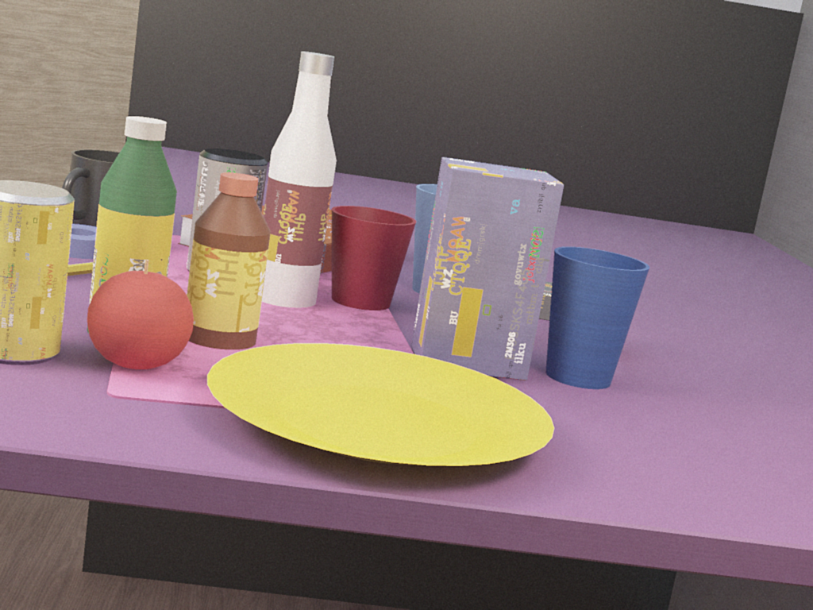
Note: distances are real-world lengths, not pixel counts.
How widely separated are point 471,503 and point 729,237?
1.391 meters

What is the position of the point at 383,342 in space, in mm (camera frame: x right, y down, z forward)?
(-20, 33, 1068)

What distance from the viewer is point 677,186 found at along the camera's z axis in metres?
2.083

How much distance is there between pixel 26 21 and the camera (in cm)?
444.0

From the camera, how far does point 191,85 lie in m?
1.996

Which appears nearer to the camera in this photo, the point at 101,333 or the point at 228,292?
the point at 101,333

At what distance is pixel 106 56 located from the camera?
15.461ft

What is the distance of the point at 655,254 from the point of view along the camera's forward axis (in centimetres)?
174.8

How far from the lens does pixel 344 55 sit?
1998 millimetres

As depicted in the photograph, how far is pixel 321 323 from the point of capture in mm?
1097

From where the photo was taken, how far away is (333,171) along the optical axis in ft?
3.694

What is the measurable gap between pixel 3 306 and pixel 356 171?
1.231 meters

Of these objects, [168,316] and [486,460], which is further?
[168,316]

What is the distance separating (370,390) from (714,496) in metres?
0.262

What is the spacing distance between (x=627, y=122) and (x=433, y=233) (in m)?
1.112

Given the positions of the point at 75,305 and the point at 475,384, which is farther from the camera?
the point at 75,305

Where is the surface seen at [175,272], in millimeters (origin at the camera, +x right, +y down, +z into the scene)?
(-226, -32, 1198)
